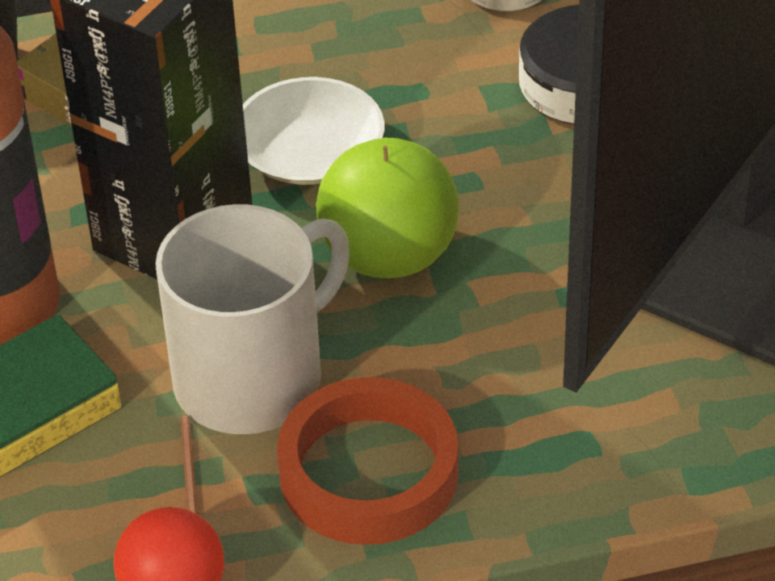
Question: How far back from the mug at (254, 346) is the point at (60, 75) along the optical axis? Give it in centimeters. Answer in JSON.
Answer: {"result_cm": 22}

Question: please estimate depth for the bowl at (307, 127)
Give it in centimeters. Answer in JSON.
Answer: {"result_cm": 146}

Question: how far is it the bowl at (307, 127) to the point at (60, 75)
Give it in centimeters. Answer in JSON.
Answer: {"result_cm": 16}

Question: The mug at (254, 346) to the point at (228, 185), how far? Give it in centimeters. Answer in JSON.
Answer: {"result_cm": 15}

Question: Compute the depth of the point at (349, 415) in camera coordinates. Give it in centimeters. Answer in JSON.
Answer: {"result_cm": 129}

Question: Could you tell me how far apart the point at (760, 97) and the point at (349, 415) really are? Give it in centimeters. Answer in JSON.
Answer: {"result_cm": 29}

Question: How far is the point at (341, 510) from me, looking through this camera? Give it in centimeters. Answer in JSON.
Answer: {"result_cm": 123}

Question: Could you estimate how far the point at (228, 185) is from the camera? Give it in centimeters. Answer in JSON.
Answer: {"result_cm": 136}

